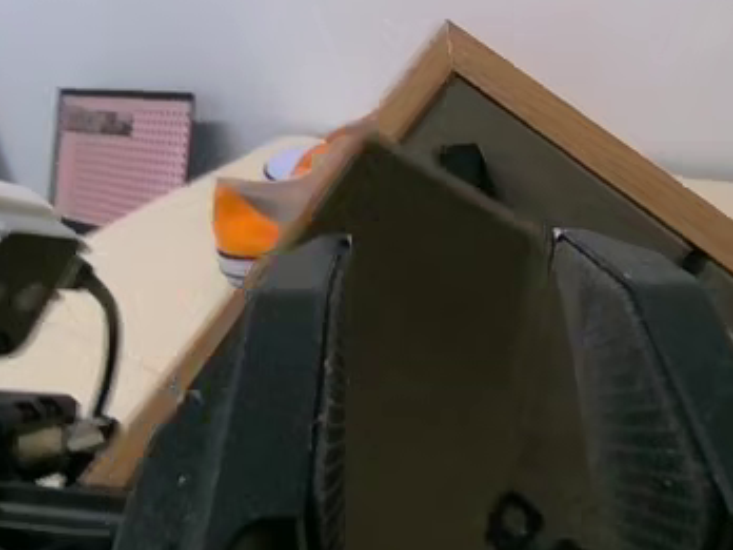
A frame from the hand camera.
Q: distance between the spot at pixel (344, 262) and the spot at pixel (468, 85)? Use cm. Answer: ~10.9 centimeters
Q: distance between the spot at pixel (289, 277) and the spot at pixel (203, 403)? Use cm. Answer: ~1.8 centimeters
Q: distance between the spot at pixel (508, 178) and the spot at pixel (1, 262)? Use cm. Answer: ~13.0 centimeters
